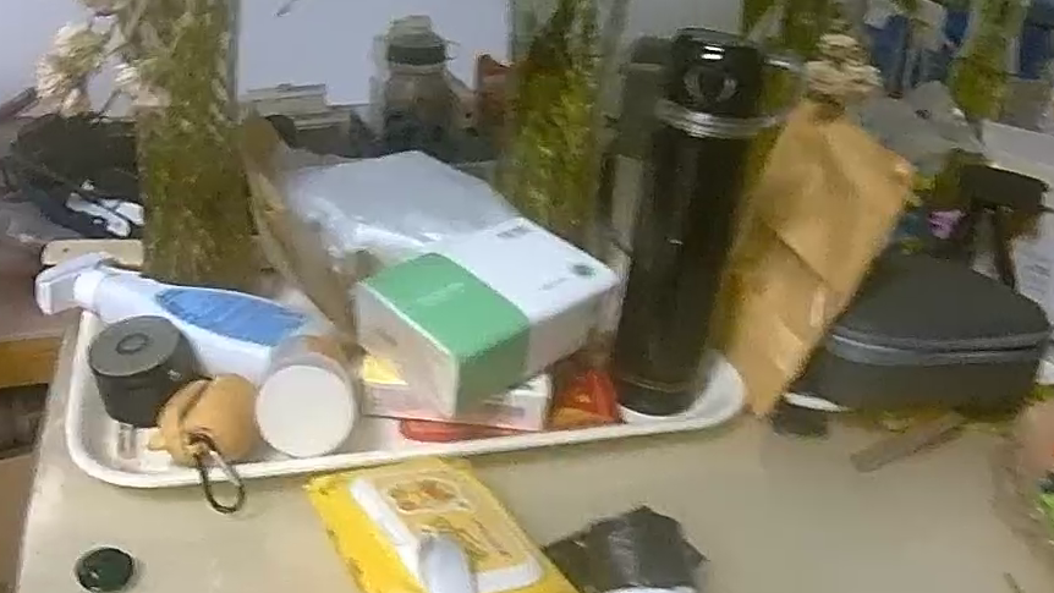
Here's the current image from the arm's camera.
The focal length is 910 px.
- the cardboard box located at (488, 311)_width (cm): 9.5
- the white tray located at (108, 448) range from camera (cm): 50.2
